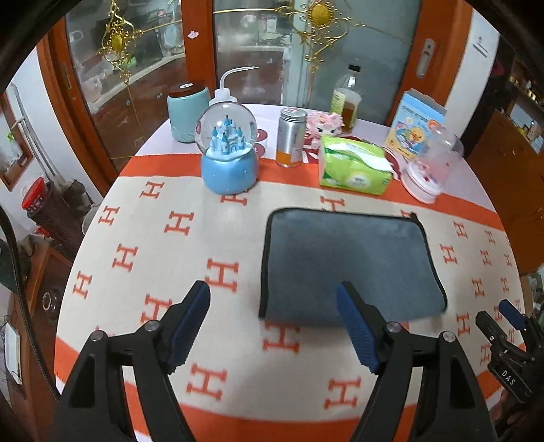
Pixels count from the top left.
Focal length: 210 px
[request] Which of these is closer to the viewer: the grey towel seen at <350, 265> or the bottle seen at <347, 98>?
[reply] The grey towel
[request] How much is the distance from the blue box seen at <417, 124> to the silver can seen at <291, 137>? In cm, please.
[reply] 36.1cm
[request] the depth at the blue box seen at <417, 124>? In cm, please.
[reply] 39.4cm
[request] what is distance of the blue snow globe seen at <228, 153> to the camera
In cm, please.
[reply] 30.8cm
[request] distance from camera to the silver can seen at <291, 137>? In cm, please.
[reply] 35.7cm
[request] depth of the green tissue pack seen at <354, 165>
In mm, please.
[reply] 337mm
